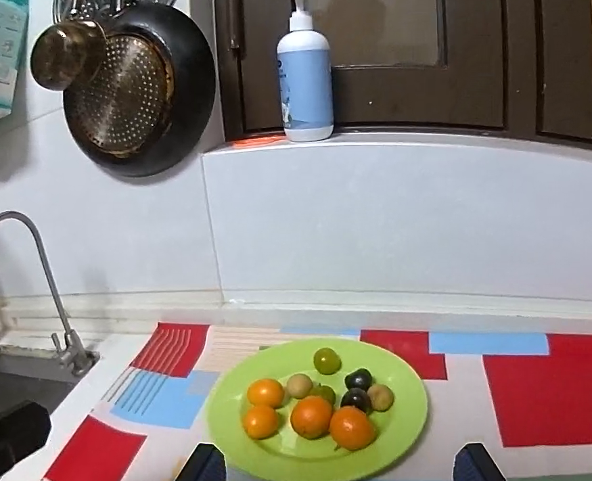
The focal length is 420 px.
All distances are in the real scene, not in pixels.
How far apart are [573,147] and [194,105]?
469mm

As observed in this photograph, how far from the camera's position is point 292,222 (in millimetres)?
511

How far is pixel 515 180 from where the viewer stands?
0.430 metres

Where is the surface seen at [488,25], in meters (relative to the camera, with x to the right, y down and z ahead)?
(0.225, -0.287, 0.438)

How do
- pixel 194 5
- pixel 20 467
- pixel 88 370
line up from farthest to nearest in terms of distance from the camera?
pixel 88 370 → pixel 194 5 → pixel 20 467

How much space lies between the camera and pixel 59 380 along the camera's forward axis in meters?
0.532

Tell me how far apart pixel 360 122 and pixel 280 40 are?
153 mm

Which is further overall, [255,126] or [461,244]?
[255,126]

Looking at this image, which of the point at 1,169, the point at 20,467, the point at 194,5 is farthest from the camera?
the point at 1,169

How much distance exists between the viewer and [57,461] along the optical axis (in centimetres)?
33.4

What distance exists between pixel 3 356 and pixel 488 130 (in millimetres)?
860

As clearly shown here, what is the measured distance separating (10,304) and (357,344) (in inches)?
26.48

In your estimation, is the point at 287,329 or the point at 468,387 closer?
the point at 468,387

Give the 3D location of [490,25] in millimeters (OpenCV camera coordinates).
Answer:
(228, -287, 437)

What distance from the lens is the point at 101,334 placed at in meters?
0.615

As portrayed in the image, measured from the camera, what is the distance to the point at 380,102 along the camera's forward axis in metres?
0.506

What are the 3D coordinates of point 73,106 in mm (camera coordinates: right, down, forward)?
(-289, -190, 473)

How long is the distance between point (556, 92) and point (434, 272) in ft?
0.968

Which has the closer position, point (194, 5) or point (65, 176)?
point (194, 5)

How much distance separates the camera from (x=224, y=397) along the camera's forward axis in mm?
410

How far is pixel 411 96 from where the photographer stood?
0.495 metres

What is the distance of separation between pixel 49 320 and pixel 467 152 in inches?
27.57

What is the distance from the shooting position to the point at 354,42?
50.4cm
